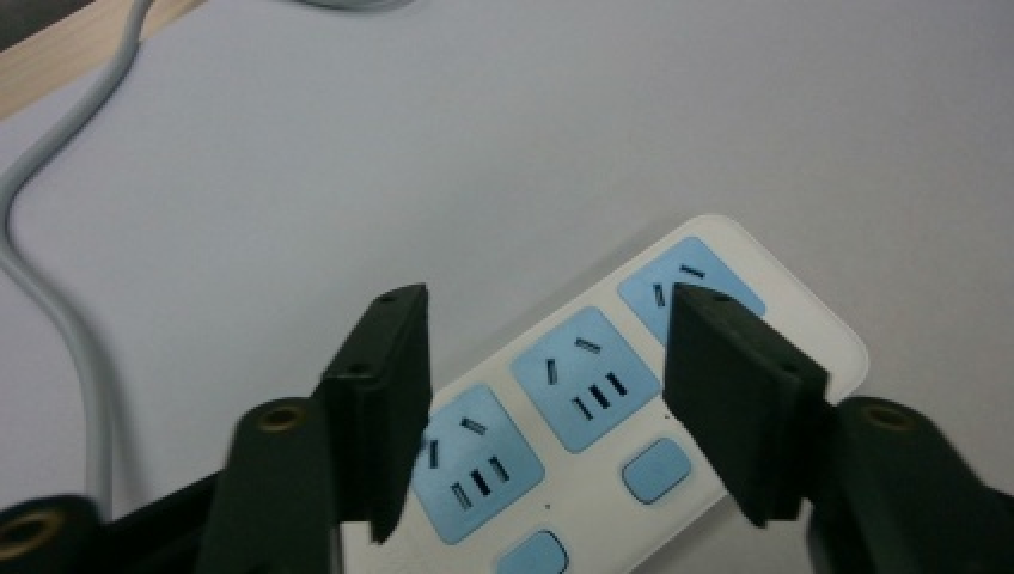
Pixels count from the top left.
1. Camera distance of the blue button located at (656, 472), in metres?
0.143 m
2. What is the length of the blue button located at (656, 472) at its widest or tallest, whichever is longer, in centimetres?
1.7 cm
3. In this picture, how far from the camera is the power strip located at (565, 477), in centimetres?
14.5 cm
